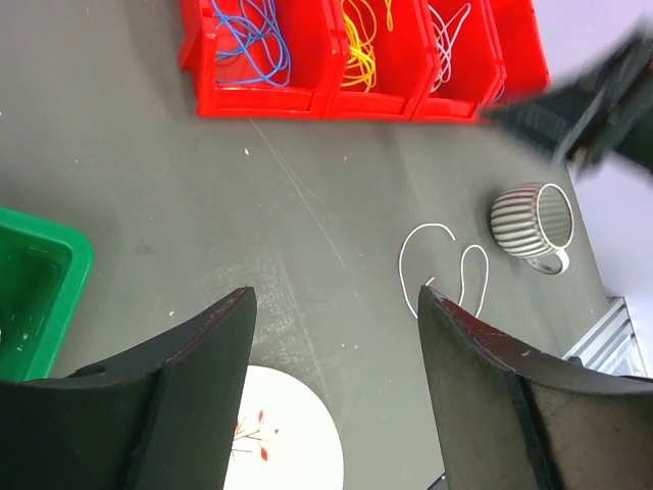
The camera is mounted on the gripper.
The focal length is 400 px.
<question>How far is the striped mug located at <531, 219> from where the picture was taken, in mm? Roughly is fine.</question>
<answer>494 mm</answer>
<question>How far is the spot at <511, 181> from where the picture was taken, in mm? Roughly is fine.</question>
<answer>602 mm</answer>
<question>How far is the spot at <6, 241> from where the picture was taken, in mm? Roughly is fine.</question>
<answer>240 mm</answer>
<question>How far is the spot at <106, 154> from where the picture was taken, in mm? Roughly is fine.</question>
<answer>309 mm</answer>
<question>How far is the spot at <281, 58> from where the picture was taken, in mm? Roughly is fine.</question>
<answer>391 mm</answer>
